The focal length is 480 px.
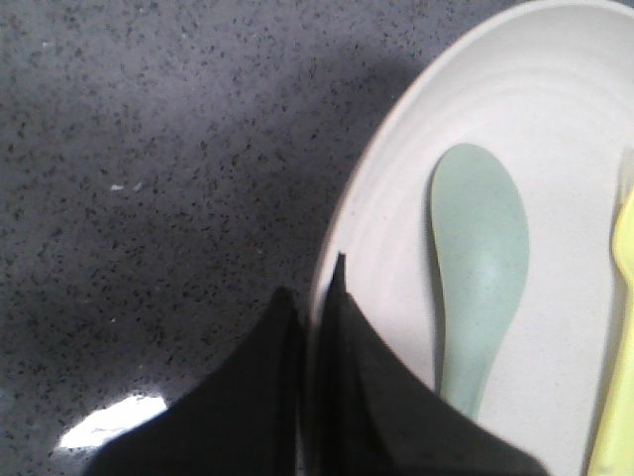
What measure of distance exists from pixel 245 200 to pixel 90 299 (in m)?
0.078

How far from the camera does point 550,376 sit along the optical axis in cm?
19.3

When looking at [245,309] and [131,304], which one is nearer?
[131,304]

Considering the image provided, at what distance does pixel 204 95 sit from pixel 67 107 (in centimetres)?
5.8

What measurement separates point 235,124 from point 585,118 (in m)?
0.151

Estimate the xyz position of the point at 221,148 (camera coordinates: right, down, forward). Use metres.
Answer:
(-0.045, -0.032, 0.229)

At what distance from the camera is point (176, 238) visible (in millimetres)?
213

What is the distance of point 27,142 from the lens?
0.192m

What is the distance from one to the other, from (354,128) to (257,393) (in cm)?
20.8

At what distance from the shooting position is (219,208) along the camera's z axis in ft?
0.734

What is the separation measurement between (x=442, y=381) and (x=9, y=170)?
17.9 centimetres

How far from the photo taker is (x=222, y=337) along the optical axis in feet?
0.708

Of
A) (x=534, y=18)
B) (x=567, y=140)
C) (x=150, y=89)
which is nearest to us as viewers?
(x=534, y=18)

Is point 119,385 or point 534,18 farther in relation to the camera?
point 119,385

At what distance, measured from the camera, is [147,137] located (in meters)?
0.214

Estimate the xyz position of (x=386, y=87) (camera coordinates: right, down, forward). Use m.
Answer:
(0.040, -0.074, 0.280)

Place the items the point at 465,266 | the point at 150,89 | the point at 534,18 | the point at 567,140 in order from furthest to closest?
the point at 150,89
the point at 567,140
the point at 465,266
the point at 534,18

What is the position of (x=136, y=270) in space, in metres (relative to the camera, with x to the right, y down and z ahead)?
(-0.076, 0.023, 0.204)

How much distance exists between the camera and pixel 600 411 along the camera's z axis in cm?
20.6

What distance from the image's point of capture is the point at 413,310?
163 millimetres

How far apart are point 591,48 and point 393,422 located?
0.163m

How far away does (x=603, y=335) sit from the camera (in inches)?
8.14

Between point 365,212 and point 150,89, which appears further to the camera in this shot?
point 150,89
